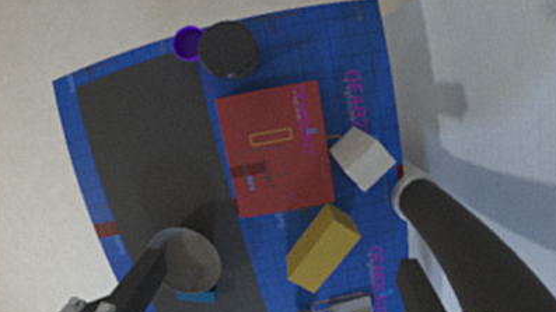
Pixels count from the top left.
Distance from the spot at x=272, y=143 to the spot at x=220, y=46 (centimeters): 17.3 centimeters
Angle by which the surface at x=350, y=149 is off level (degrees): 90 degrees
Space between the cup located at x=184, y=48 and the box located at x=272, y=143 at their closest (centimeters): 6.6 centimeters
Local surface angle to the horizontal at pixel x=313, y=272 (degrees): 0 degrees
